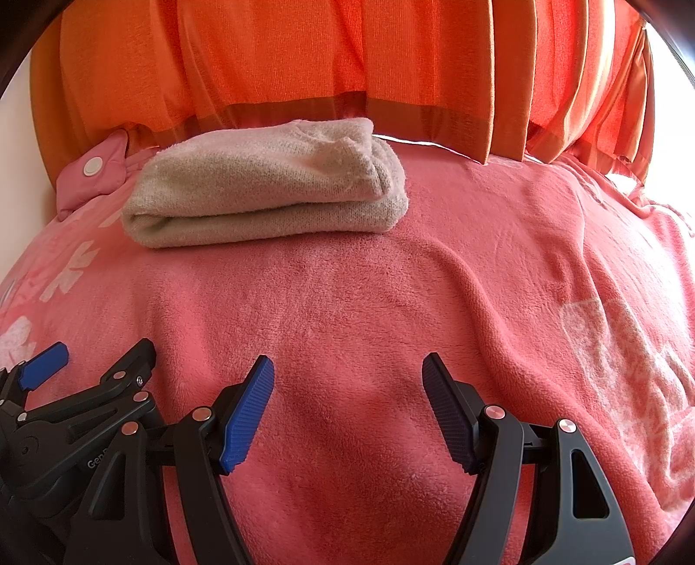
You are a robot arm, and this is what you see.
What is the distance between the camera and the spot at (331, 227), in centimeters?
19 cm
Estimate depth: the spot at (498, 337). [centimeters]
13 cm
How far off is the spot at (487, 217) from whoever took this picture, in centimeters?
23 cm
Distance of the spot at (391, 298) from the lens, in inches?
6 in
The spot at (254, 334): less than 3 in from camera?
no
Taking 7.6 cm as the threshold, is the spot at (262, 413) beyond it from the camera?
yes
